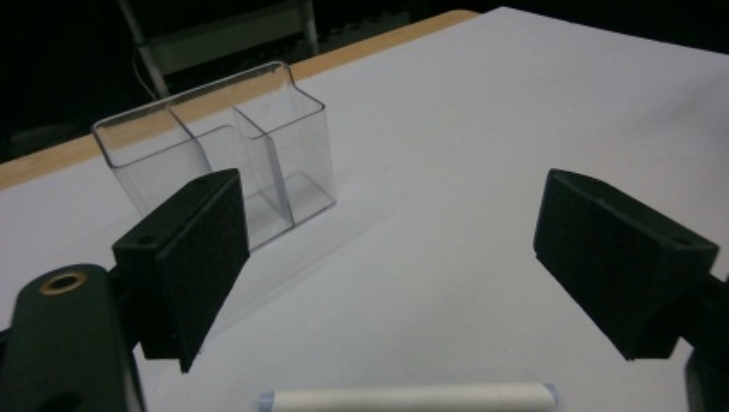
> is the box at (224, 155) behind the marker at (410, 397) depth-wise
Yes
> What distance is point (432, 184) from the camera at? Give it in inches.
It's 12.7 inches away.
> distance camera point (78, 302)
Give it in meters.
Roughly 0.059 meters.
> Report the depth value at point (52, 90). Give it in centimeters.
Roughly 147.0 centimeters from the viewpoint.
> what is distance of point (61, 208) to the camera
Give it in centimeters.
I'd estimate 32.9 centimeters.
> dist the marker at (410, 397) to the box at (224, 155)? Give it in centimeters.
17.1 centimeters
